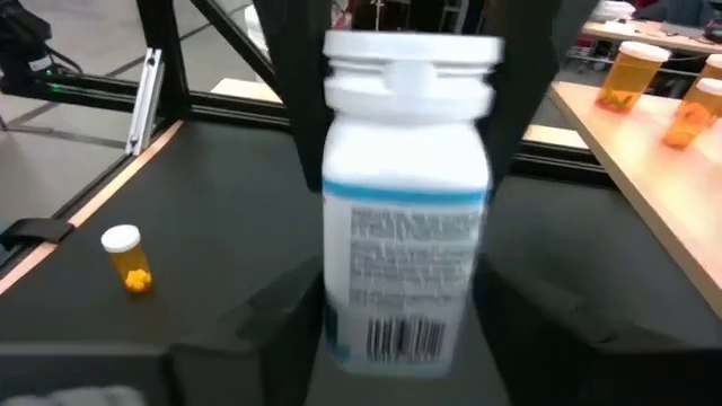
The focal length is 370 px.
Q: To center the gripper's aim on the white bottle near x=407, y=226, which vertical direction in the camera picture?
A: Up.
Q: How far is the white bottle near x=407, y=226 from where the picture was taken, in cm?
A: 8 cm.
